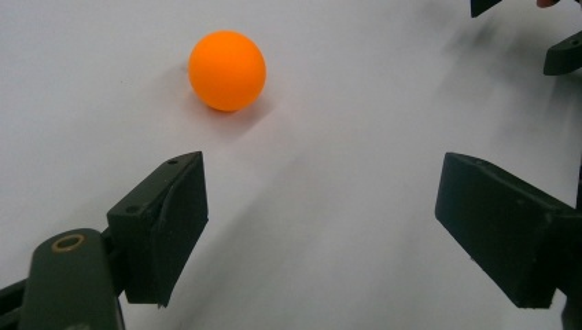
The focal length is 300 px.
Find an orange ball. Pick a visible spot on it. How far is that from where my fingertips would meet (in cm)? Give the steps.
Where the fingertips would meet: pixel (317, 170), depth ≈ 11.2 cm
Orange ball: pixel (227, 68), depth ≈ 14.3 cm
Forward = object depth - fingertip depth = 14.3 - 11.2 = 3.1 cm
Right of the fingertips ≈ -4.1 cm
Down from the fingertips ≈ -4.9 cm
Total distance = √(forward² + right² + down²) = √(3.1² + (-4.1)² + (-4.9)²) = 7.1 cm
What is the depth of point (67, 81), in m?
0.16
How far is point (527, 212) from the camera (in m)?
0.07
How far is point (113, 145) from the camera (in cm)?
14.6
